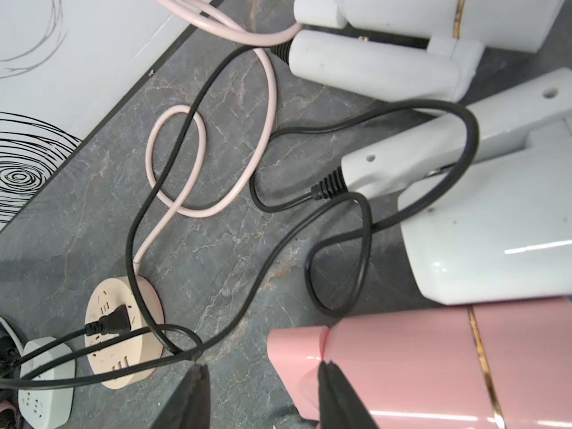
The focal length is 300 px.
Question: For the pink cylinder-barrelled blow dryer at (487, 390), the stationary target, which direction must the white square power strip at (45, 405) be moved horizontally in the image?
A) right
B) left
Answer: A

Question: quick depth q: does the white square power strip at (45, 405) need to go farther from the cam or closer to the cam to get to the pink cylinder-barrelled blow dryer at (487, 390)?
A) closer
B) farther
Answer: A

Question: Gripper should close in on the white square power strip at (45, 405). Down or up in the image?
A) down
B) up
Answer: A

